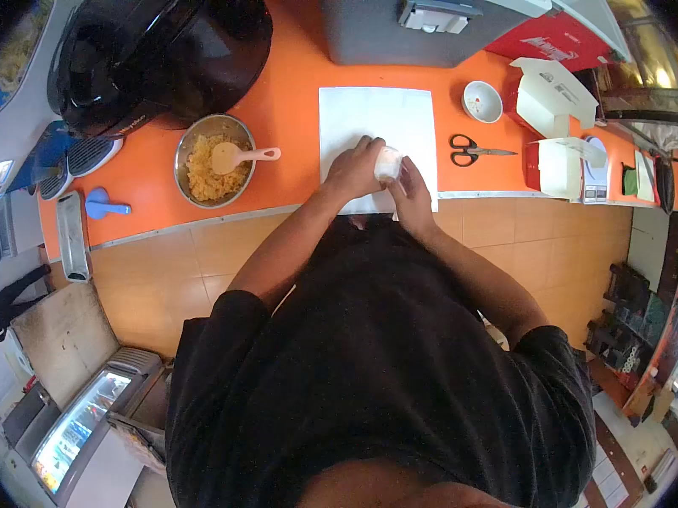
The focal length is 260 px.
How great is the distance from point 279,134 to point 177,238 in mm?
1145

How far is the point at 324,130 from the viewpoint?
0.505 meters

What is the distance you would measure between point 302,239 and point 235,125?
315 mm

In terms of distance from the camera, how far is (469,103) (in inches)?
18.68

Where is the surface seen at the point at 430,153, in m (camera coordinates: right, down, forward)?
(0.199, -0.218, 0.511)

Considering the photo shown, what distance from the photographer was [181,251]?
1.353m

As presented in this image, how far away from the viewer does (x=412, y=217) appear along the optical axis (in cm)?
42.5

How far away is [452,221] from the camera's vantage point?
1.390 m

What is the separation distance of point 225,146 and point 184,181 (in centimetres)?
11.7

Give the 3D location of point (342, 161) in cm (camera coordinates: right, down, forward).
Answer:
(0.6, -16.6, 44.6)

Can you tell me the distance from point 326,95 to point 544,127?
51.0 centimetres

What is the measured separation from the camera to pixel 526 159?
0.500 meters

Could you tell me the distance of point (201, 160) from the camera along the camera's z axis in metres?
0.489

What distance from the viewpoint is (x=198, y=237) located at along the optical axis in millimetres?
1309

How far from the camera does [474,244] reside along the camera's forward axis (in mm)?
1370

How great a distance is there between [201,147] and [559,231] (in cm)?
196.6

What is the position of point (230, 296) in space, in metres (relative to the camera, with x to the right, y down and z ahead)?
(-0.150, 0.058, 0.335)
